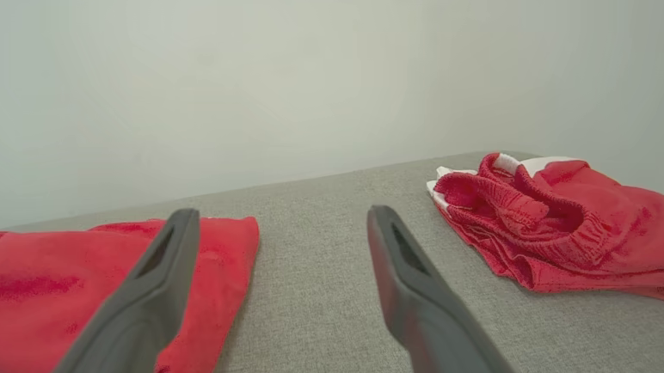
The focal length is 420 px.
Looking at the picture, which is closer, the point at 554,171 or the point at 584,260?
the point at 584,260

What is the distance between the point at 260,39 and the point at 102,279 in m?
0.413

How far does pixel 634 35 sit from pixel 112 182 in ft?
2.517

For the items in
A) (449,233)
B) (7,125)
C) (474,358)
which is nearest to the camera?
(474,358)

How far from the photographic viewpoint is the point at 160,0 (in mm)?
518

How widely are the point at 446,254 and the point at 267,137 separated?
1.183 ft

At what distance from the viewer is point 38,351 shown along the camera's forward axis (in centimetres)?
18.7

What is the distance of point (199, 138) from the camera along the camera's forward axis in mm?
588

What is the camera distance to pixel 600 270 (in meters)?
0.257

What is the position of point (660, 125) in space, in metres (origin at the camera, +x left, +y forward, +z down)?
(-0.500, 0.672, -0.092)

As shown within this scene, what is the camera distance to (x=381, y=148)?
63.1cm

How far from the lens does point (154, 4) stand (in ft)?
1.701

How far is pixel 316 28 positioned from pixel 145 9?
0.712 feet

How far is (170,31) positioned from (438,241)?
428 millimetres

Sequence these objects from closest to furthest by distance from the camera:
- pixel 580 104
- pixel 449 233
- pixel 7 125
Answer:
1. pixel 449 233
2. pixel 7 125
3. pixel 580 104

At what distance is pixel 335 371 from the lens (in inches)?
8.81

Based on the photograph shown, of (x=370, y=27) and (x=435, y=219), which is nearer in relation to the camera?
(x=435, y=219)

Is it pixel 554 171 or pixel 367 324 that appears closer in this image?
pixel 367 324

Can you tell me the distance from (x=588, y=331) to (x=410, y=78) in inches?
16.75

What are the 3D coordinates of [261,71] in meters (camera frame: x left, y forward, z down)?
(0.095, 0.568, -0.154)

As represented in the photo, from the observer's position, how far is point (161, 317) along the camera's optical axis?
80 millimetres

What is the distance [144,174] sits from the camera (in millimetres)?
594

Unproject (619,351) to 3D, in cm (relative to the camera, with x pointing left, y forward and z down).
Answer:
(-15.4, 22.8, 8.9)
